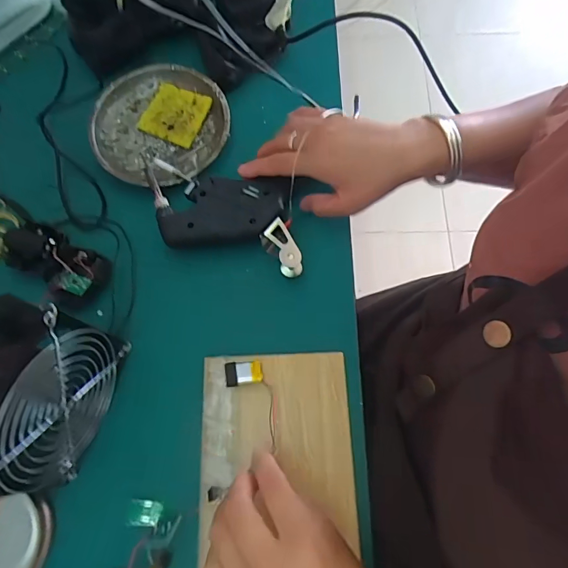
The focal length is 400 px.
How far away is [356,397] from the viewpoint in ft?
1.20

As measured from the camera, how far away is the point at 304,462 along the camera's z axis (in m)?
0.31

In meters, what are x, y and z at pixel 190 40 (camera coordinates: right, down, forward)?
(-0.112, -0.290, 0.480)

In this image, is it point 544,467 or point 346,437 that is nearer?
point 544,467

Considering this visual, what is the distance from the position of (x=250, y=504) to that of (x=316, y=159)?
27.2 centimetres

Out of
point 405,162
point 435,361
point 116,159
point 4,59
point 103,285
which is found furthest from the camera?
point 4,59

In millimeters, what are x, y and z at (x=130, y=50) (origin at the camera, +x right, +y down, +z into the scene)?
(-183, -278, 481)

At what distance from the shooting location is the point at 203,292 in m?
0.39

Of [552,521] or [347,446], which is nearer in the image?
[552,521]

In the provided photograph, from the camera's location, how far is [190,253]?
38.7 centimetres

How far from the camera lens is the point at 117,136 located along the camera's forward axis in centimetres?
43.9

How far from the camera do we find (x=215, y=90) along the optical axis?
1.418ft

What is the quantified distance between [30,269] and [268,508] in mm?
316

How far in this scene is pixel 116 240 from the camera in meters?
0.40

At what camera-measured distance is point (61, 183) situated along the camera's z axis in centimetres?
42.2

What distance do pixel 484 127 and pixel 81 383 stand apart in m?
0.40

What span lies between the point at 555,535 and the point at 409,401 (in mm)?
121

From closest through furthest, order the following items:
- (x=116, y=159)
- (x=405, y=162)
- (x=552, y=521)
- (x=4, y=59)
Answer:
(x=552, y=521), (x=405, y=162), (x=116, y=159), (x=4, y=59)

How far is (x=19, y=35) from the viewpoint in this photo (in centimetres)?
49.2

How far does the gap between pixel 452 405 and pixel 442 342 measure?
0.146 ft

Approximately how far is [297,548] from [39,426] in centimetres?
18.8

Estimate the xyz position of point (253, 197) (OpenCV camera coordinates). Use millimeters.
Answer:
(-29, -82, 381)

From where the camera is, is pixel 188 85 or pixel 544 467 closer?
pixel 544 467
